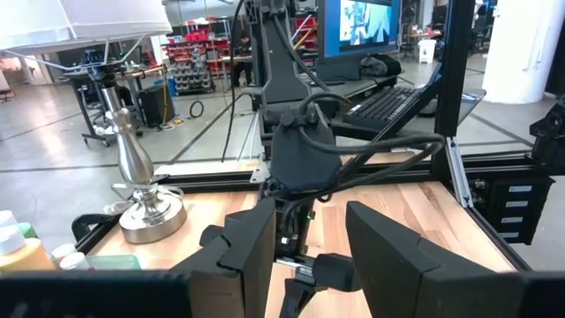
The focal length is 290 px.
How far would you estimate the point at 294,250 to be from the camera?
0.30 metres

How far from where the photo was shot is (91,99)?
12.397 ft

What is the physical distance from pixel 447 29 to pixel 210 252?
622 millimetres

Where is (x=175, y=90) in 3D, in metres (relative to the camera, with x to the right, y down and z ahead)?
(-2.142, -1.387, 5.559)

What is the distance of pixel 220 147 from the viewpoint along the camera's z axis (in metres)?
3.34

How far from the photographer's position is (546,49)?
3.37 m

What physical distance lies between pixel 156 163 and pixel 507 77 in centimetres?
441.1

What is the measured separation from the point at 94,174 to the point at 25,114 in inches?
145.21

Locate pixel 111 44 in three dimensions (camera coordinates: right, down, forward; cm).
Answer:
(-25.5, -17.2, 41.6)

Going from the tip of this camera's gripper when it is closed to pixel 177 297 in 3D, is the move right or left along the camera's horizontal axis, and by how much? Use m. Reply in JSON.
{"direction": "left", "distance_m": 0.024}

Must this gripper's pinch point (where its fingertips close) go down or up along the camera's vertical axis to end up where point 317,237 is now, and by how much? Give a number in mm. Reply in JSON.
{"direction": "down", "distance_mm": 118}

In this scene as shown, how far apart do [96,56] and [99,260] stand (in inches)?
12.34

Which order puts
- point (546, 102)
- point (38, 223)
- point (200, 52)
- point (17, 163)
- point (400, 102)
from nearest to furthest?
point (400, 102) → point (38, 223) → point (17, 163) → point (546, 102) → point (200, 52)

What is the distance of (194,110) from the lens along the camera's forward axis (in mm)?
4868

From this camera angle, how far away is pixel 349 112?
88.4cm

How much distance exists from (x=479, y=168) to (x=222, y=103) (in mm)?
4851

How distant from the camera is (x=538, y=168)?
62.1 centimetres

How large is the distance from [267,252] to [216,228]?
27.8 centimetres

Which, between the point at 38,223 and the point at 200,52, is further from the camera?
the point at 200,52

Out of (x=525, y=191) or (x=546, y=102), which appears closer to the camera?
(x=525, y=191)

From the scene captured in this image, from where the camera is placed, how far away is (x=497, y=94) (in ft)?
12.43

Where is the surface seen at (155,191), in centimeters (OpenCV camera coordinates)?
(-26.2, 6.0, 57.9)

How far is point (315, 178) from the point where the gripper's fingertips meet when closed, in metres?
0.14

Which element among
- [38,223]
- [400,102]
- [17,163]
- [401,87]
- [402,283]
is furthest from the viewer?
[17,163]

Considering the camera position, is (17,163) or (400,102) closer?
(400,102)

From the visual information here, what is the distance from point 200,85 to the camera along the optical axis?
567.2 centimetres

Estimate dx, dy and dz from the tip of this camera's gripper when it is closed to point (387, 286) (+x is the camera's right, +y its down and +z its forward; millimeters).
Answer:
(16, 13, -36)
